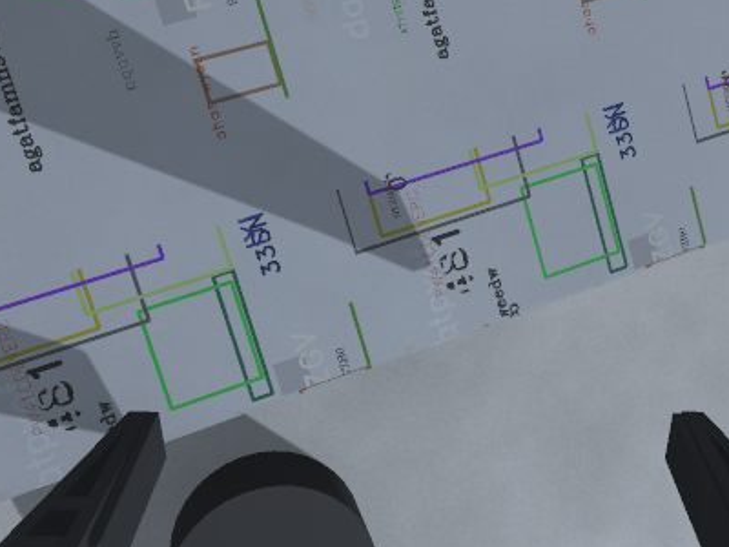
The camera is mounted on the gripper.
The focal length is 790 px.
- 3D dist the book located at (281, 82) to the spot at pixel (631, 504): 13.9 cm
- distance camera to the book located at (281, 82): 14.1 cm
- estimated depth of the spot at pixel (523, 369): 19.3 cm
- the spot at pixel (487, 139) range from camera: 14.9 cm
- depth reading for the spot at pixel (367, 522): 19.1 cm
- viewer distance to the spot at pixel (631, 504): 20.3 cm
